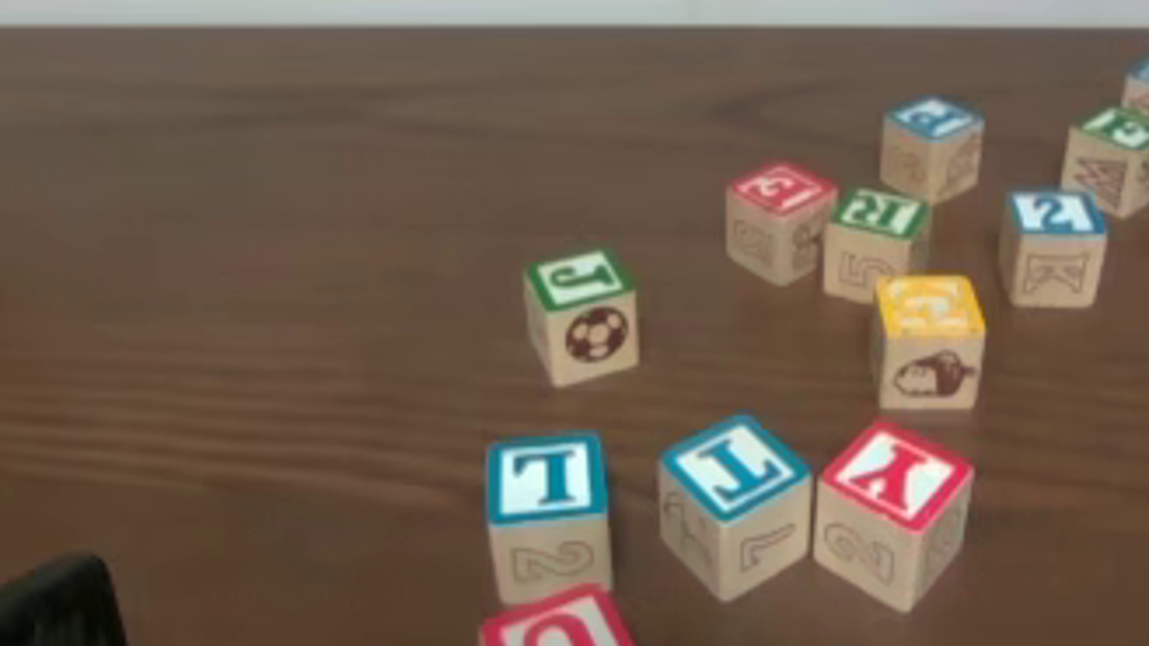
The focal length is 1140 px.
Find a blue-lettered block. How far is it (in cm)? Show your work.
Pixel: (546, 469)
Edges: (491, 523), (605, 512)
Apparent size = √((605 − 491)² + (523 − 512)²) = 115 px
Actual size ≈ 2.9 cm
Depth = focal length × actual size / apparent size = 1140 × 2.9 / 115 = 28.7 cm
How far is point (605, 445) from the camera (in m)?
0.35
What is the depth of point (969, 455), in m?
0.34
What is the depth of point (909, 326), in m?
0.34
